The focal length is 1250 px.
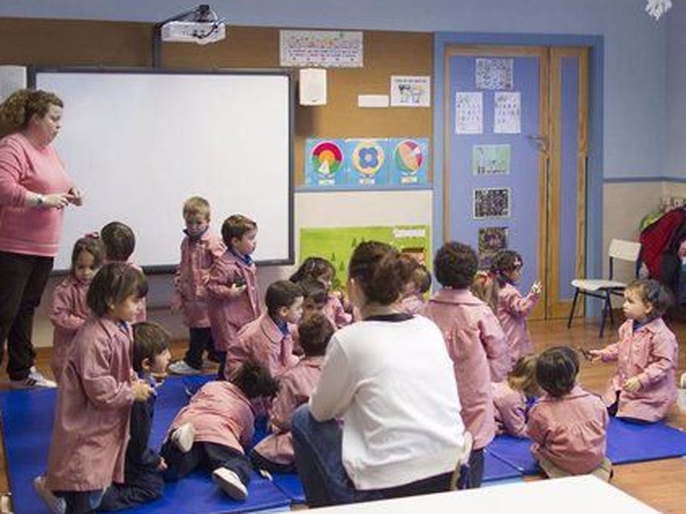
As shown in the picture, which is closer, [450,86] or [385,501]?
[385,501]

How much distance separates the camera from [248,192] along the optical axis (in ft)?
26.4

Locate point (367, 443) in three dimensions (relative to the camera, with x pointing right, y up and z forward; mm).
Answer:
(64, -491, 3277)

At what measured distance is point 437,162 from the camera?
861cm

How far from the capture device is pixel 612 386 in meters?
6.25

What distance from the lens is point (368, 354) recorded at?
10.6ft

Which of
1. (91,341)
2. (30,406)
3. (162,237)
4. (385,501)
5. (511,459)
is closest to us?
(385,501)

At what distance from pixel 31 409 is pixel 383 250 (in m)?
3.33

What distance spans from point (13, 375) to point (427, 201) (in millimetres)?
3185

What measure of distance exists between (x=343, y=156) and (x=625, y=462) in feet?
11.8

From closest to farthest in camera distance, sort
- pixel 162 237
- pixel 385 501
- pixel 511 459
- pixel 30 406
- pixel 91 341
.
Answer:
pixel 385 501 → pixel 91 341 → pixel 511 459 → pixel 30 406 → pixel 162 237

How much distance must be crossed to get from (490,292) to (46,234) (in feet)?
7.44

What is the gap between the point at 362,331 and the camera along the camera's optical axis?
327 cm

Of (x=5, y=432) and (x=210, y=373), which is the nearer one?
(x=5, y=432)

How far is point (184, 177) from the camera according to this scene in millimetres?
7888

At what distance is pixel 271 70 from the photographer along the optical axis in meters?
8.00

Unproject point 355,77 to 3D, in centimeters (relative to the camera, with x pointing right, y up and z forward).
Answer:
(9, 120, 830)

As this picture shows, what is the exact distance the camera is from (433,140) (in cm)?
858

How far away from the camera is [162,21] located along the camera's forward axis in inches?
308

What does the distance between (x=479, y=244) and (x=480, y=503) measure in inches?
236

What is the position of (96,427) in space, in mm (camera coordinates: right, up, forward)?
(-818, -566, 4181)

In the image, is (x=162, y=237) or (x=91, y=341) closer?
(x=91, y=341)

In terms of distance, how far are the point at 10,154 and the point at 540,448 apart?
295cm
